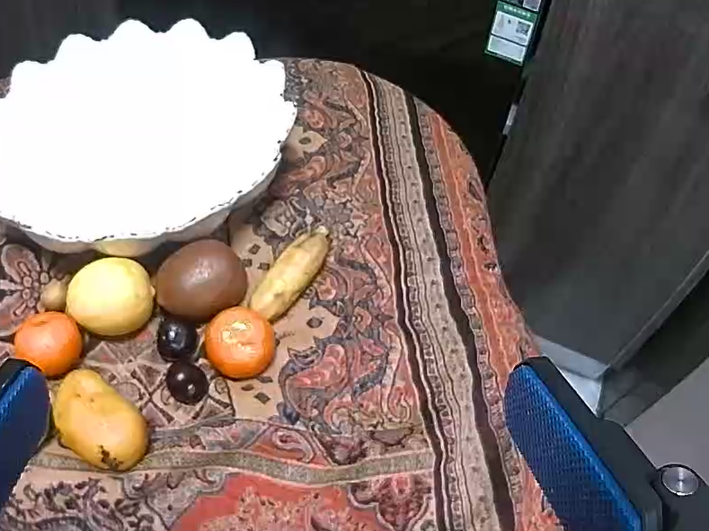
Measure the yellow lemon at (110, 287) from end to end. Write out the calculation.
True span ≈ 5.4 cm
Edge pixels: (107, 336), (113, 257)
Apparent span = √((113 − 107)² + (336 − 257)²) = 79 px
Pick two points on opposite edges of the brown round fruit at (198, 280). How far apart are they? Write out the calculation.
True span ≈ 6.4 cm
Edge pixels: (157, 303), (240, 259)
Apparent span = √((240 − 157)² + (303 − 259)²) = 94 px
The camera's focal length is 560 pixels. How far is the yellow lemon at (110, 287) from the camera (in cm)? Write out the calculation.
Distance from the camera = focal length × true span ÷ apparent span = 560 × 5.4 ÷ 79 = 38.3 cm
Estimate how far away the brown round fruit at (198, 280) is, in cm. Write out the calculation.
Distance from the camera = focal length × true span ÷ apparent span = 560 × 6.4 ÷ 94 = 38.1 cm
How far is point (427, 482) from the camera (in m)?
0.299
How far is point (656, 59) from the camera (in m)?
0.459
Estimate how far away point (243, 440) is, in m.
0.314
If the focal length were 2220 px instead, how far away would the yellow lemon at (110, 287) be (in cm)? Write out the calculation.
Distance from the camera = focal length × true span ÷ apparent span = 2220 × 5.4 ÷ 79 = 151.7 cm
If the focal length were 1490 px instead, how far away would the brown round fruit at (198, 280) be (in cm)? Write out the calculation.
Distance from the camera = focal length × true span ÷ apparent span = 1490 × 6.4 ÷ 94 = 101.4 cm
